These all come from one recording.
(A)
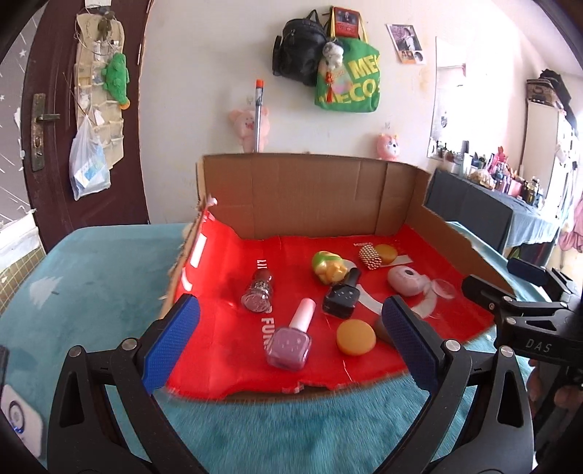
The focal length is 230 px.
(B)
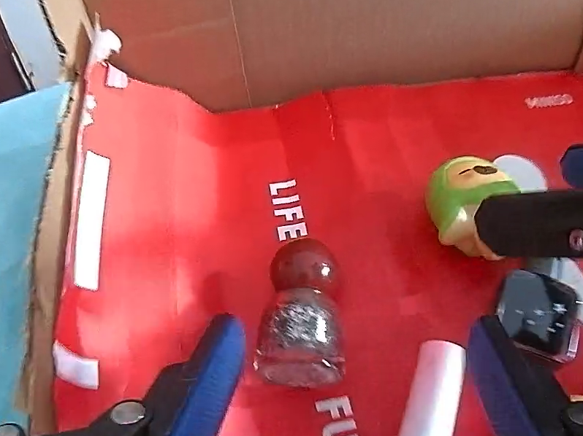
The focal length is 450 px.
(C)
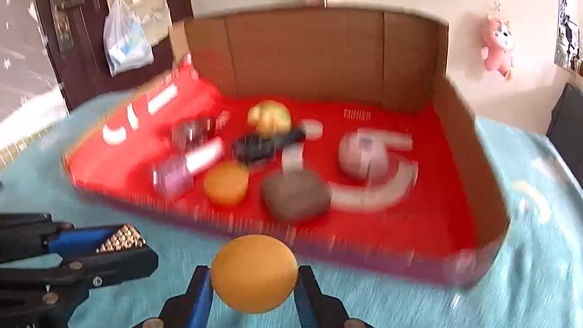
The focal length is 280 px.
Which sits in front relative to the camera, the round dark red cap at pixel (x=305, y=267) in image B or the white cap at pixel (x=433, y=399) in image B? the white cap
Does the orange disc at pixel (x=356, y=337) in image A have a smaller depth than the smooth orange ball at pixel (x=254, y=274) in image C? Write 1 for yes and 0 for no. 0
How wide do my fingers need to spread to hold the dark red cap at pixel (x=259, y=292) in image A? 2.7 cm
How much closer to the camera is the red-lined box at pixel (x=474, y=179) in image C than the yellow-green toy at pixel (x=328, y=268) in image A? 10.6 cm
